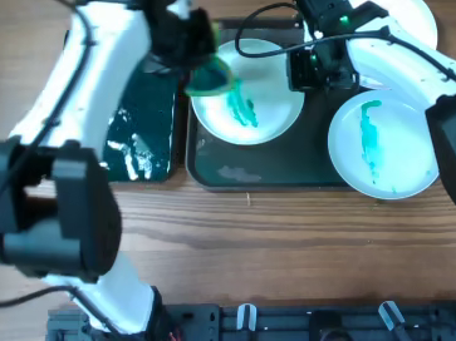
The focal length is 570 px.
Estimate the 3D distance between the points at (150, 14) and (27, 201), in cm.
22.2
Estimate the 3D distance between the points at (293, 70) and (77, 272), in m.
0.450
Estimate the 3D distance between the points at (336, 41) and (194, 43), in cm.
19.3
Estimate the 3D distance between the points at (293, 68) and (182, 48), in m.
0.177
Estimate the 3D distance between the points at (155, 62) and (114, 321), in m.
0.326
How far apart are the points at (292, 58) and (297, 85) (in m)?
0.043
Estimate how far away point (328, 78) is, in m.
0.823
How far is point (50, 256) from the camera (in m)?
0.466
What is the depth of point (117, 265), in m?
0.588
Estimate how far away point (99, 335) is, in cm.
67.1
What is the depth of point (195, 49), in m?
0.751
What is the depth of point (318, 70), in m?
0.821
